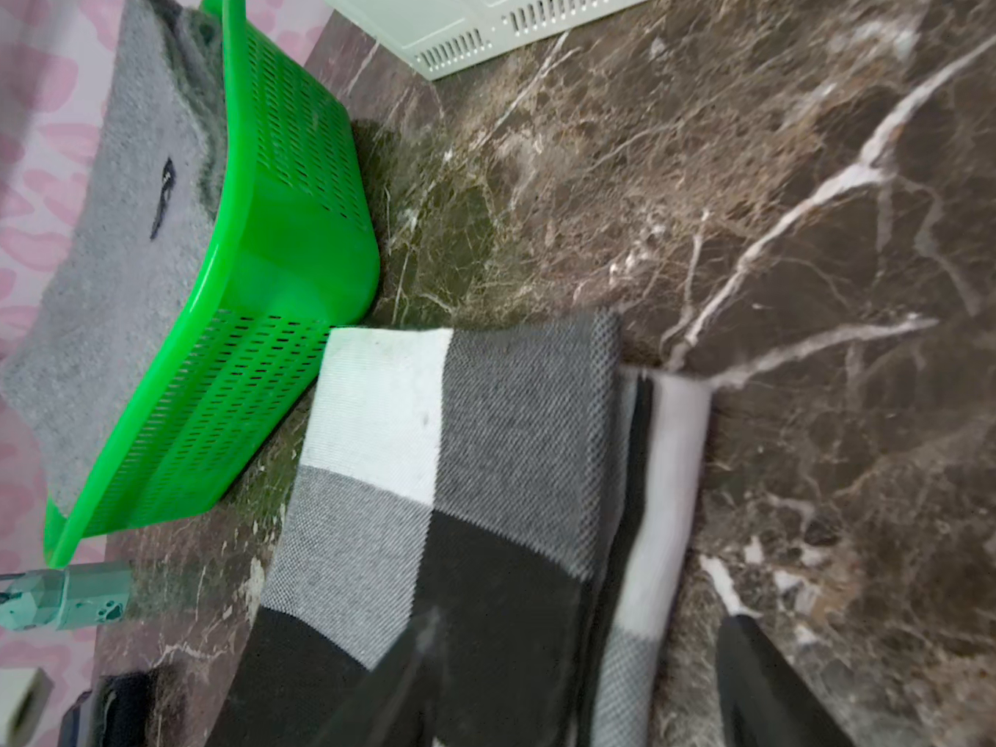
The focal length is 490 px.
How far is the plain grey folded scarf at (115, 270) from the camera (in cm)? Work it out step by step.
True size: about 32.8 cm
Opposite edges: (46, 477), (202, 14)
Apparent size = sqrt((202 - 46)^2 + (477 - 14)^2) = 489 px
Depth = focal length * true size / apparent size = 490 * 32.8 / 489 = 32.9 cm
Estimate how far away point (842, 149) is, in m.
0.153
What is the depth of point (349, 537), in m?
0.252
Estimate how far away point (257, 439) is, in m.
0.364
